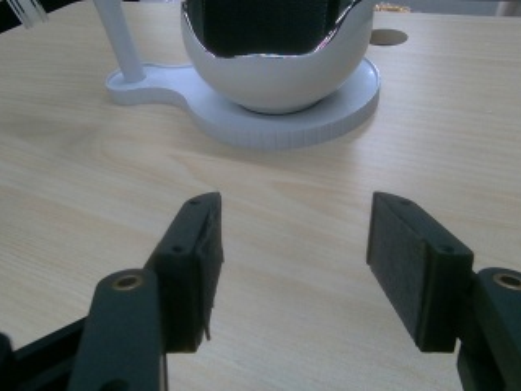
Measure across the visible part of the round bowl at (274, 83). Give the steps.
Actual size ≈ 11.6 cm
Edges: (189, 57), (362, 57)
Apparent size = 362 − 189 = 173 px
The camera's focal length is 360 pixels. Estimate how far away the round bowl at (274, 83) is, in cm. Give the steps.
Depth = focal length × actual size ÷ apparent size = 360 × 11.6 ÷ 173 = 24.1 cm
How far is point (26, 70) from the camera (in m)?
0.426
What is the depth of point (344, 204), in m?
0.213
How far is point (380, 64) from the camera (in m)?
0.336
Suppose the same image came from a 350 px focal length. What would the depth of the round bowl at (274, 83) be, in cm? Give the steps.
Depth = focal length × actual size ÷ apparent size = 350 × 11.6 ÷ 173 = 23.5 cm
